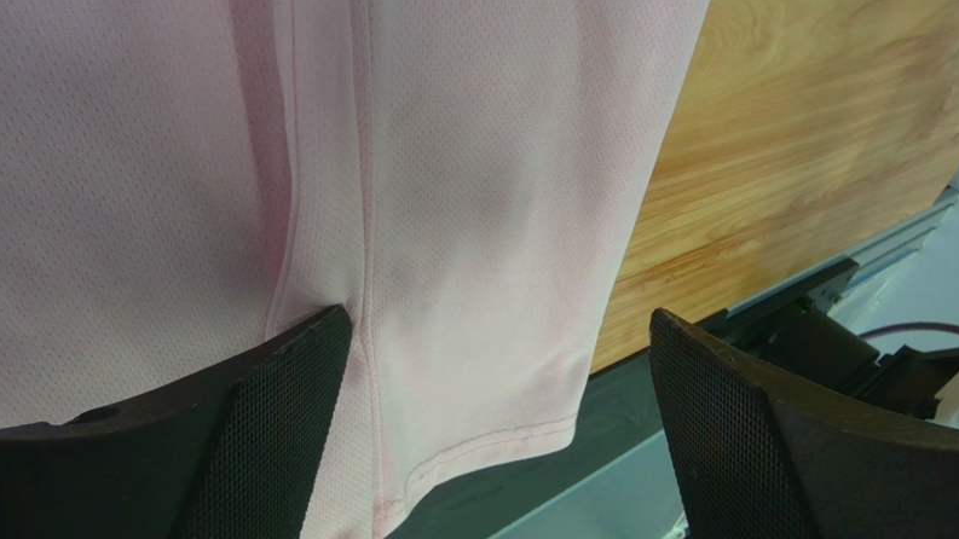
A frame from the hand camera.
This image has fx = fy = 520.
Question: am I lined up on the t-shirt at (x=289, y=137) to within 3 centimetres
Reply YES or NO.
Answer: NO

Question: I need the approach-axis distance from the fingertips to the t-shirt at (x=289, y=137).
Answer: 0.9 centimetres

